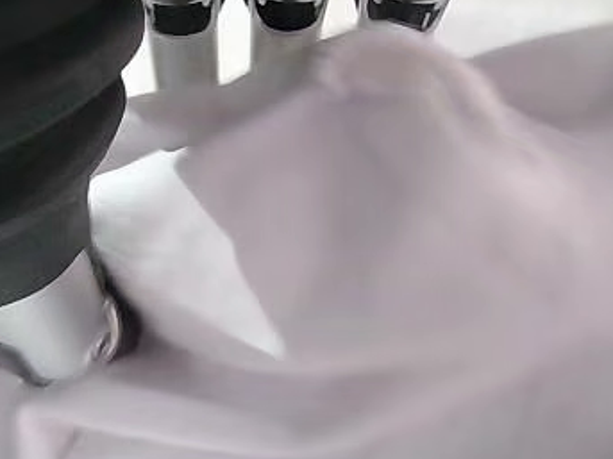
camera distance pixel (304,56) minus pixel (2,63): 3 centimeters
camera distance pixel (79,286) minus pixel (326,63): -2 centimeters
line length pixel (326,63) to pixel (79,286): 5 centimeters
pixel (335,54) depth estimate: 9 centimeters
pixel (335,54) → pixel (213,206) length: 3 centimeters
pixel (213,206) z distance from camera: 9 centimeters
